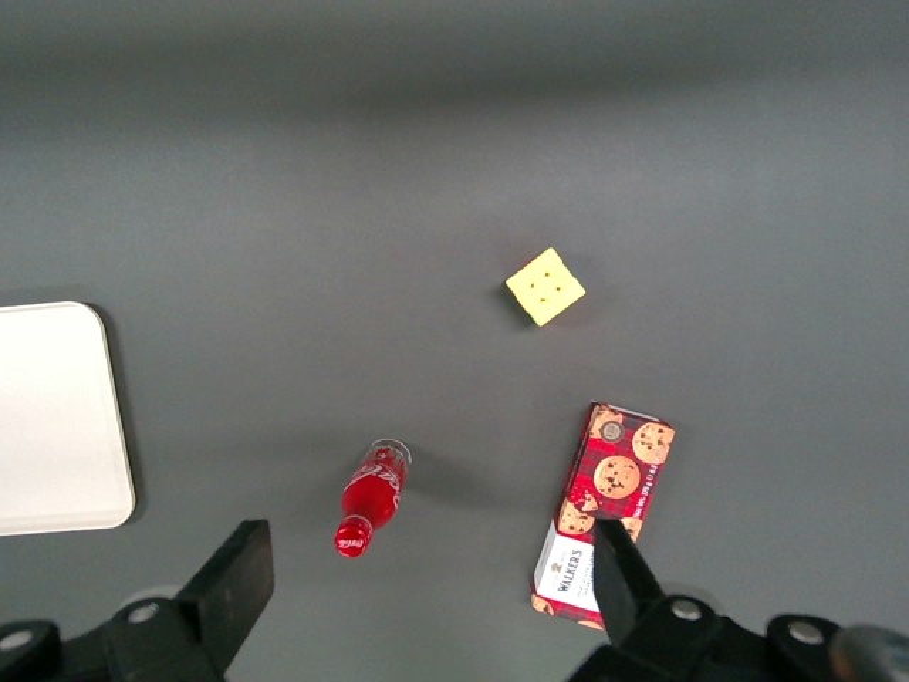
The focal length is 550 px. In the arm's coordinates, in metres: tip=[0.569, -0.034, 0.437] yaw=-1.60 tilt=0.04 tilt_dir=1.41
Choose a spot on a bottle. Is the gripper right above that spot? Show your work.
Bottle: at (371, 498)
Going straight down, the gripper lands at: (469, 338)
Error right in the picture ≈ -0.086 m
Error up in the picture ≈ -0.127 m
Picture right, in the arm's axes = (cos(yaw), sin(yaw)) = (cos(-1.60), sin(-1.60)) = (-0.029, -1.000)
Picture up, in the arm's axes = (-sin(yaw), cos(yaw)) = (1.000, -0.029)
Move = error right * picture right + error up * picture up = -0.086 * (-0.029, -1.000) + (-0.127) * (1.000, -0.029) = (-0.125, 0.090) m
Target = tip + move = (0.569, -0.034) + (-0.125, 0.090) = (0.444, 0.056) m
Length of the move = sqrt((-0.125)^2 + 0.090^2) = 0.154 m
Lined up (within 0.02 m)? 0.154 >= 0.02, so no
